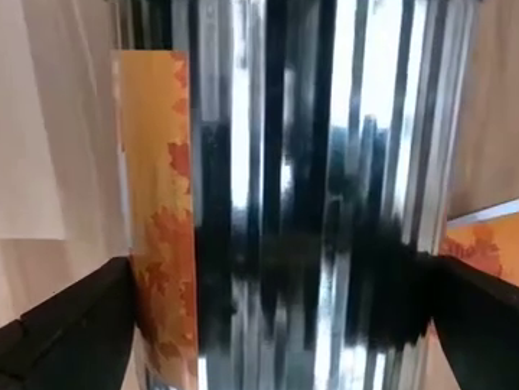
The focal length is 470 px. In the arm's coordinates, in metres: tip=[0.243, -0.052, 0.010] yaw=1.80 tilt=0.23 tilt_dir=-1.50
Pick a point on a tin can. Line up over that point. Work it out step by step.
Tin can: pixel (291, 195)
Spot straight below the gripper: (293, 275)
Error right in the picture: about 0.003 m
Error up in the picture: about 0.029 m
Picture right, in the arm's axes = (cos(yaw), sin(yaw)) = (cos(1.80), sin(1.80)) = (-0.227, 0.974)
Picture up, in the arm's axes = (-sin(yaw), cos(yaw)) = (-0.974, -0.227)
Move = error right * picture right + error up * picture up = 0.003 * (-0.227, 0.974) + 0.029 * (-0.974, -0.227) = (-0.029, -0.004) m
Target = tip + move = (0.243, -0.052) + (-0.029, -0.004) = (0.214, -0.056) m
Length of the move = sqrt((-0.029)^2 + (-0.004)^2) = 0.029 m
Lined up already (within 0.02 m)? 0.029 >= 0.02, so no
